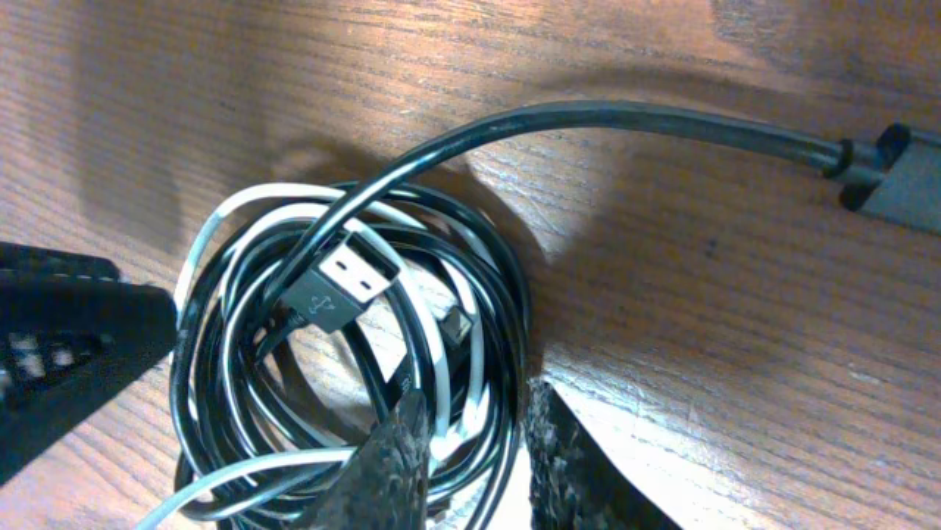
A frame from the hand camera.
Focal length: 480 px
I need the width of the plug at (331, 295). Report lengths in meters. To grasp the plug at (331, 295), the gripper must open about 0.015 m.
